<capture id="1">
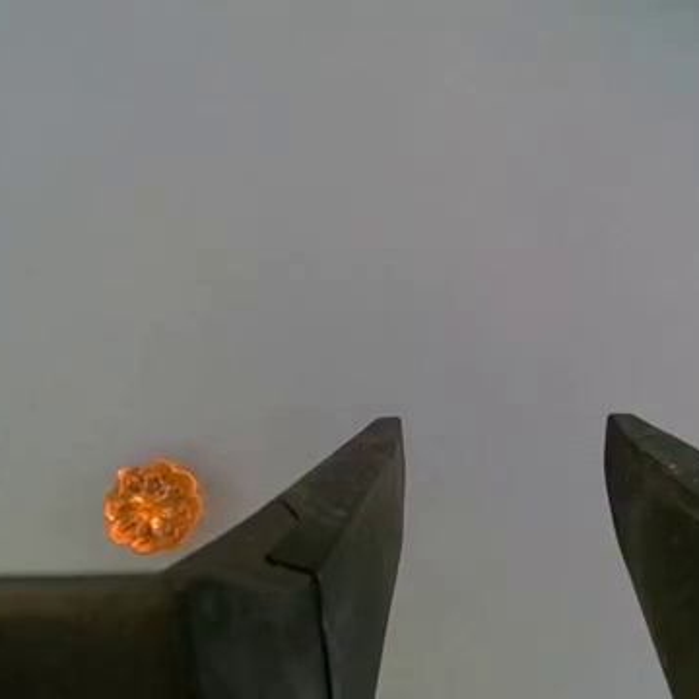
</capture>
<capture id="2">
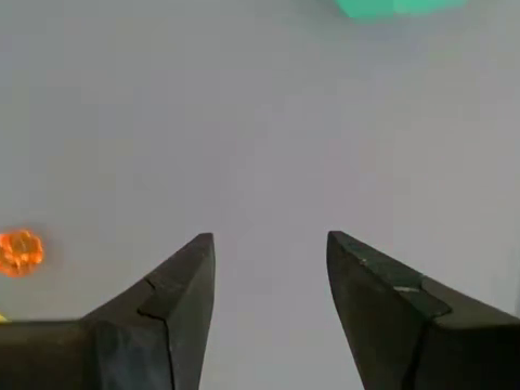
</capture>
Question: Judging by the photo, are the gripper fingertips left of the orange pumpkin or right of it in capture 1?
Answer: right

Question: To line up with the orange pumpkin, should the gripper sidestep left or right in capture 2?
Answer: left

